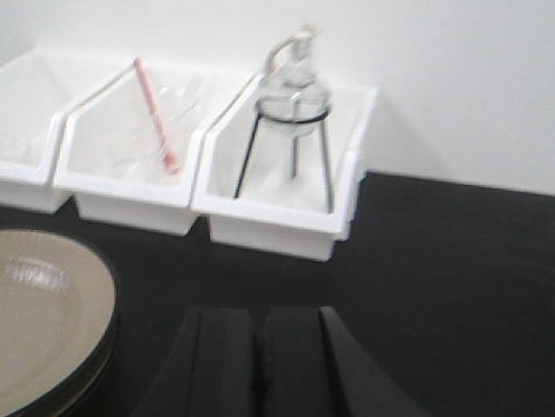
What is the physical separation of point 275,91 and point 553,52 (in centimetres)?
31.1

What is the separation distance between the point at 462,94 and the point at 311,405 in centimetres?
66.3

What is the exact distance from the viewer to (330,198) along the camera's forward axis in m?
0.603

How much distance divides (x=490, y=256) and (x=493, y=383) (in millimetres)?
177

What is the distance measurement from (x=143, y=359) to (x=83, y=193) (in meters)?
0.225

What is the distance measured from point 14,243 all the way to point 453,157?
0.516 meters

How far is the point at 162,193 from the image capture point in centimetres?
59.3

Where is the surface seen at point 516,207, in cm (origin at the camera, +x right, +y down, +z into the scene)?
(28.2, -0.1, 70.3)

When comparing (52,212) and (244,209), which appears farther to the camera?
(52,212)

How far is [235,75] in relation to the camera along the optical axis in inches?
29.54

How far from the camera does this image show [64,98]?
81.6 cm

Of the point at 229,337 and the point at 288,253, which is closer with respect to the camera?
the point at 229,337

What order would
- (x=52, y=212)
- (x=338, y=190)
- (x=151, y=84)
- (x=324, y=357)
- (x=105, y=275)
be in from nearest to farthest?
(x=324, y=357), (x=105, y=275), (x=338, y=190), (x=52, y=212), (x=151, y=84)

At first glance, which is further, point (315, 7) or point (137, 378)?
point (315, 7)

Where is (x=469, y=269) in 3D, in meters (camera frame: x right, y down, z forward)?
(0.195, 0.062, 0.602)

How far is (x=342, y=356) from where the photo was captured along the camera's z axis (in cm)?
9.8

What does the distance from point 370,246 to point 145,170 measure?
288mm

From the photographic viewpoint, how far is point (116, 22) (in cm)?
75.5

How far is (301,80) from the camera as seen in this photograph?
593mm

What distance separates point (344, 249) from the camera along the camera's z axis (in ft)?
2.050

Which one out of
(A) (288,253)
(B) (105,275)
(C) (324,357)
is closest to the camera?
(C) (324,357)

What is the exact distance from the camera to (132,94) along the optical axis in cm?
70.9

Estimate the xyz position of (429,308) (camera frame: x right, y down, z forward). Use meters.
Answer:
(0.141, 0.093, 0.552)
